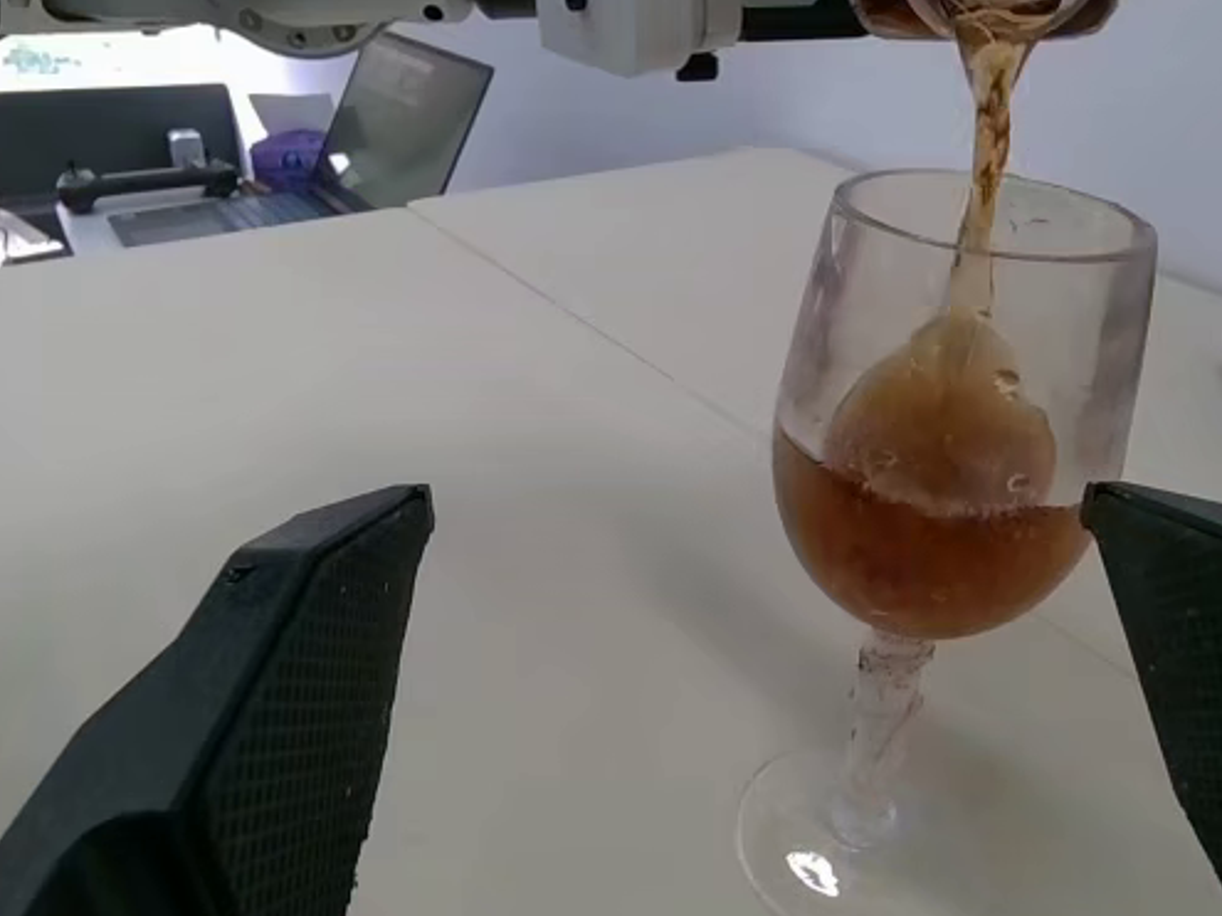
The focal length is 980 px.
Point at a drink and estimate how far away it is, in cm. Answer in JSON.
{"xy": [924, 574], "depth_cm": 17.6}
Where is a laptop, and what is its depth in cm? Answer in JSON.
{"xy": [413, 97], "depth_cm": 98.4}
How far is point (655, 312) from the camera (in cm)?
55.5
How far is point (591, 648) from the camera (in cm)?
30.5
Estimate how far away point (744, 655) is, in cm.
30.5
